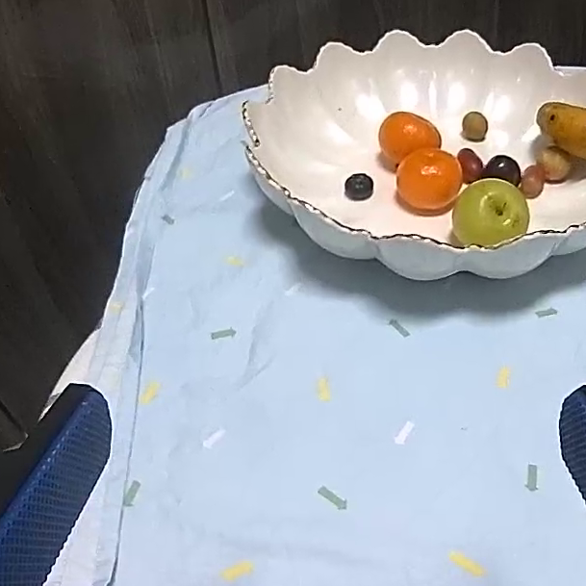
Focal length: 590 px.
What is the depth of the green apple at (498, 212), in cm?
36.0
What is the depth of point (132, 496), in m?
0.253
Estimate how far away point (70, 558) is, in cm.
22.2
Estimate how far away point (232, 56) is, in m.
0.614
